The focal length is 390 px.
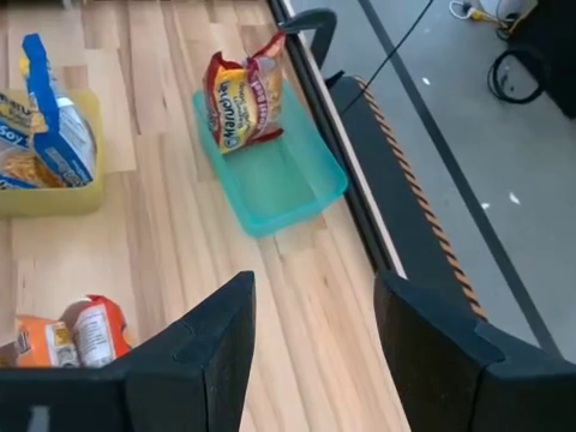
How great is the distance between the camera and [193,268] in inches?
17.05

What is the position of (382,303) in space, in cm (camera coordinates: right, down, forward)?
(2.4, 2.2, 10.1)

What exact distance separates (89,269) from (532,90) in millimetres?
2428

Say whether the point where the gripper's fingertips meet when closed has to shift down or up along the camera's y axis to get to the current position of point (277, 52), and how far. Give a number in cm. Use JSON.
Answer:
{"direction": "up", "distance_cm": 20.8}

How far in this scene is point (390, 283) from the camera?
98 millimetres

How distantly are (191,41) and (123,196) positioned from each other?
0.28 metres

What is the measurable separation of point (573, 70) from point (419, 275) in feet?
4.90

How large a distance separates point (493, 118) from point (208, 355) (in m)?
2.23

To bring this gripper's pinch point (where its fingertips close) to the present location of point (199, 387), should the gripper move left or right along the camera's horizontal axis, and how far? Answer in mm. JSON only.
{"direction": "left", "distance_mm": 22}

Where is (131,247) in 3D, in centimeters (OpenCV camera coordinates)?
(-17.3, 3.5, 42.8)

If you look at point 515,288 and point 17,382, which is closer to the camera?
point 17,382

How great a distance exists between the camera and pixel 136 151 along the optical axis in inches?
19.06

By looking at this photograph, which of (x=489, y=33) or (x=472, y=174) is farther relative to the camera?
(x=489, y=33)

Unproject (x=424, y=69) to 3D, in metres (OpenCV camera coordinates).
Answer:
(0.704, -0.760, 2.023)

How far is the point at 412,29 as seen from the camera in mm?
2130

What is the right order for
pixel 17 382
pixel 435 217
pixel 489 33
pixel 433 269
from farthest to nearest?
pixel 489 33
pixel 435 217
pixel 433 269
pixel 17 382

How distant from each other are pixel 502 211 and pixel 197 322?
187.3 cm

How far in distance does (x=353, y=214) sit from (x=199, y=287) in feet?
0.71

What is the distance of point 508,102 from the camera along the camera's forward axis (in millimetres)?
2049

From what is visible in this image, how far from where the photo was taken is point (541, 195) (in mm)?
1790

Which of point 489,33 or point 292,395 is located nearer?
point 292,395

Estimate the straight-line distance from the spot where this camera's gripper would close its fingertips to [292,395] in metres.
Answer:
0.33

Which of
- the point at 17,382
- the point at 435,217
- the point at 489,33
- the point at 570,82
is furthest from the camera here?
the point at 489,33

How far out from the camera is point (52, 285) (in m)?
0.39

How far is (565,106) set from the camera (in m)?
2.10

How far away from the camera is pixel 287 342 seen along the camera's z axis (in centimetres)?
41.9

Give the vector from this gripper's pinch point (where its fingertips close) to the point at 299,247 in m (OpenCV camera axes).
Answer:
(0.004, 0.019, 0.366)
